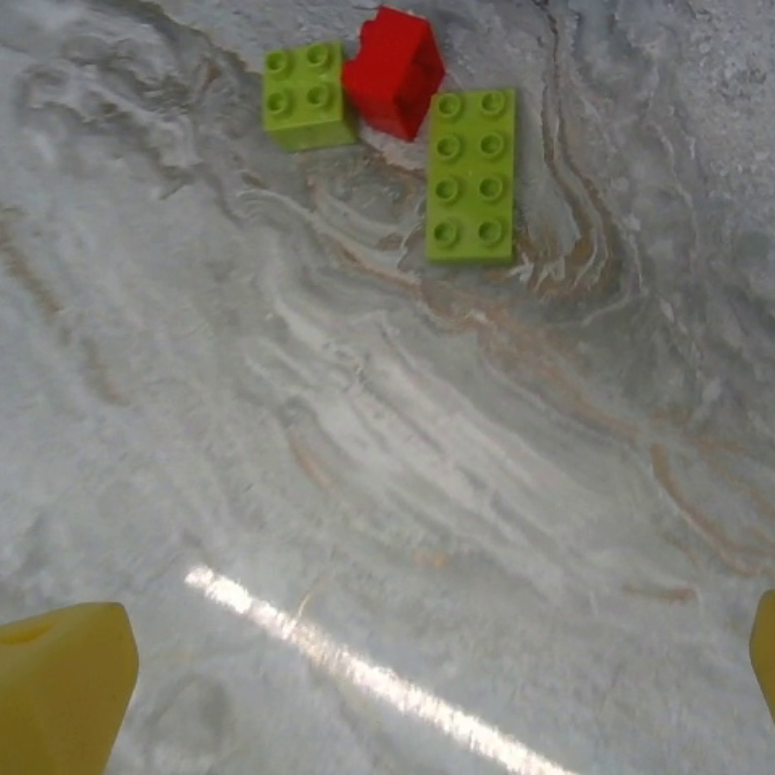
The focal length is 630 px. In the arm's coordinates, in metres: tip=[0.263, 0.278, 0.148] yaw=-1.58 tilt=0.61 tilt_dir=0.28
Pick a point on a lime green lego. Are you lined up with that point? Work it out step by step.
Lime green lego: pixel (472, 121)
Where the gripper would land if it went straight down: (517, 537)
Error right in the image: about -0.009 m
Error up in the image: about 0.151 m
Image right, in the arm's axes = (cos(yaw), sin(yaw)) = (cos(-1.58), sin(-1.58)) = (-0.009, -1.000)
Image up, in the arm's axes = (-sin(yaw), cos(yaw)) = (1.000, -0.009)
Move = error right * image right + error up * image up = -0.009 * (-0.009, -1.000) + 0.151 * (1.000, -0.009) = (0.151, 0.008) m
Goal = tip + move = (0.263, 0.278) + (0.151, 0.008) = (0.414, 0.286) m
Distance to move = sqrt(0.151^2 + 0.008^2) = 0.151 m
Lined up (within 0.02 m)? 0.151 >= 0.02, so no
